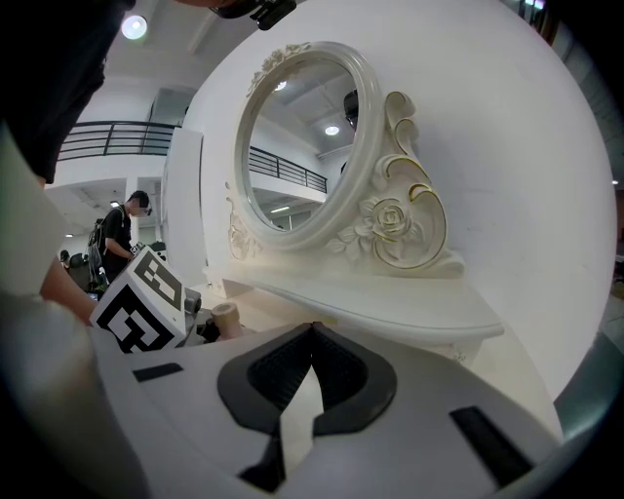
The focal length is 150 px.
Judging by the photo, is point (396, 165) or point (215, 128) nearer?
point (396, 165)

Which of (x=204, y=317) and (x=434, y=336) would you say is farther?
(x=204, y=317)

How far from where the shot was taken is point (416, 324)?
115mm

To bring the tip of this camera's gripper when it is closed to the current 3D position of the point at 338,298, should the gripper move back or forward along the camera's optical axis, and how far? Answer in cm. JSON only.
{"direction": "forward", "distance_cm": 8.6}

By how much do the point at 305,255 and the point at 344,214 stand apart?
133 millimetres

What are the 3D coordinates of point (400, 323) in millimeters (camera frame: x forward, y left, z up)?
(123, -84, -71)

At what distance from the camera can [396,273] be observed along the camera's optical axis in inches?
8.79

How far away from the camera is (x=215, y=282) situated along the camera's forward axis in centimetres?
41.6

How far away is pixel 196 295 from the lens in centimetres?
13.6

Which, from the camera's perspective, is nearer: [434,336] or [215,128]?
[434,336]

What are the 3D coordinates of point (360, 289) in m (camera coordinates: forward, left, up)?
(0.211, -0.070, -0.060)

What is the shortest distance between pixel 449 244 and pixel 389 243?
0.092 metres

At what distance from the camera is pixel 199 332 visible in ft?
0.453

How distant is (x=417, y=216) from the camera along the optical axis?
0.189 meters

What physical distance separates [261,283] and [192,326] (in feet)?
0.531

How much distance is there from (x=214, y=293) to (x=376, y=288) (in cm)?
48.7

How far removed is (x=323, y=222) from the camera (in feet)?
0.917

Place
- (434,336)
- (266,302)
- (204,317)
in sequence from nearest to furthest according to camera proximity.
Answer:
(434,336), (204,317), (266,302)

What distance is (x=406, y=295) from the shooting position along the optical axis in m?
0.170

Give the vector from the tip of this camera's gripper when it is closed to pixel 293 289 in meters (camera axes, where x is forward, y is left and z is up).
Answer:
(0.128, 0.024, -0.012)

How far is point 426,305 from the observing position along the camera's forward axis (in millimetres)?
139

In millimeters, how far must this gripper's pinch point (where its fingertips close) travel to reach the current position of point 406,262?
189

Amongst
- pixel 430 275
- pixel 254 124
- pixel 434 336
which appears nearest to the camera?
pixel 434 336

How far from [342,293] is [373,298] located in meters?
0.046

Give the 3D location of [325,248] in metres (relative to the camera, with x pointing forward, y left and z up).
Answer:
(0.302, -0.025, 0.004)

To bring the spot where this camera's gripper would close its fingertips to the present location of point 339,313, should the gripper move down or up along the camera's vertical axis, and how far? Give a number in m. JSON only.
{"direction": "down", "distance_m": 0.021}

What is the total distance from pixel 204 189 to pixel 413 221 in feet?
3.894
